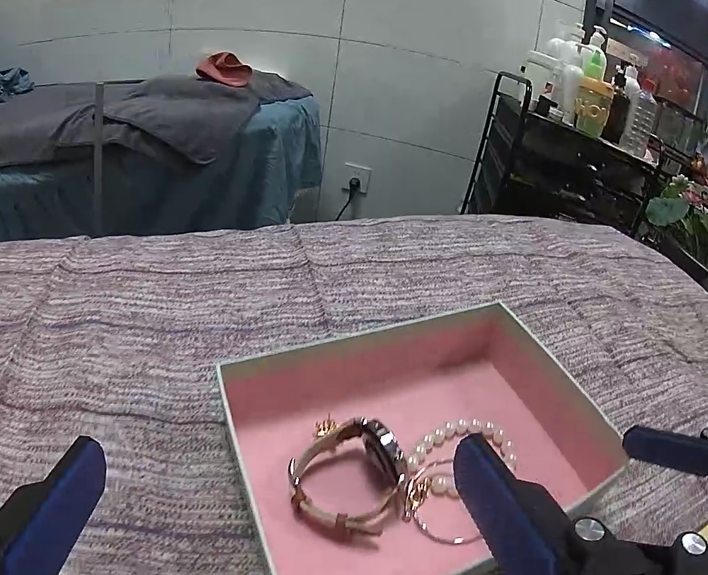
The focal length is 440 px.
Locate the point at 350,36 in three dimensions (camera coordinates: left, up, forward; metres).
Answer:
(-0.020, 0.766, 1.177)

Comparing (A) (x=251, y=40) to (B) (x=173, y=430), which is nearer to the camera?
(B) (x=173, y=430)

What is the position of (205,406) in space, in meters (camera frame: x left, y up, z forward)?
(0.090, -0.074, 0.251)

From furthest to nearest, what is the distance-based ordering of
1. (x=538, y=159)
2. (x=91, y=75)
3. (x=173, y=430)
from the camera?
(x=91, y=75) → (x=538, y=159) → (x=173, y=430)

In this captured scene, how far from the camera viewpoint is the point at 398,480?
0.201 metres

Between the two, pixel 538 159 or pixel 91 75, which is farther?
pixel 91 75

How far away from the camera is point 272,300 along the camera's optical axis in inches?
13.51

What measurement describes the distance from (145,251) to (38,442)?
231 millimetres

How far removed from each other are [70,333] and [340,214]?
1.267m

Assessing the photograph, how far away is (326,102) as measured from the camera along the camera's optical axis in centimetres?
129.8

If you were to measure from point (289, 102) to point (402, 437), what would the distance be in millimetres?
896

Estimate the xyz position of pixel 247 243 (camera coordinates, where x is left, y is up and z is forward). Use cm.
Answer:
(10.5, 4.5, 42.2)

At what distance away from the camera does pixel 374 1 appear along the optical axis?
111.0 centimetres

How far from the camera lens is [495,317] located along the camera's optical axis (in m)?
0.297

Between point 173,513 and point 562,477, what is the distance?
0.753ft

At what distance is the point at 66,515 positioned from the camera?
0.071m

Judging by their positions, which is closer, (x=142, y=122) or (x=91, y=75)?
(x=142, y=122)

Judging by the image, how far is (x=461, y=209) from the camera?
1.404 meters

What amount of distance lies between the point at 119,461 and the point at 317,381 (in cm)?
12.5

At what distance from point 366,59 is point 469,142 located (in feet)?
1.335

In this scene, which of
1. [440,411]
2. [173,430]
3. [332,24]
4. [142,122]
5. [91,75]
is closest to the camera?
[173,430]

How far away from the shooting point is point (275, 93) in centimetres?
92.9

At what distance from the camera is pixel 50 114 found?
754 mm
